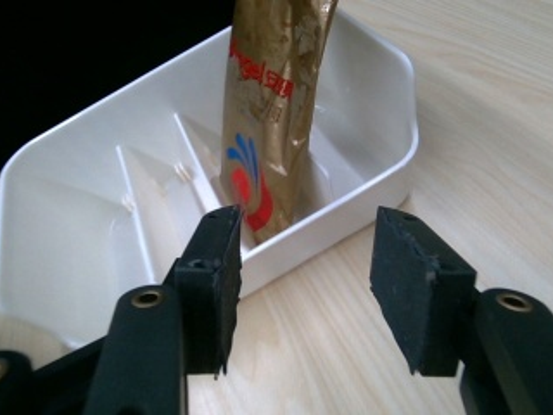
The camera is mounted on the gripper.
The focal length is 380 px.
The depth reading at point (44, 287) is twenty-one centimetres.
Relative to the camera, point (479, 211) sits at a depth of twenty-three centimetres.
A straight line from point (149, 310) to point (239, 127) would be eighteen centimetres long.
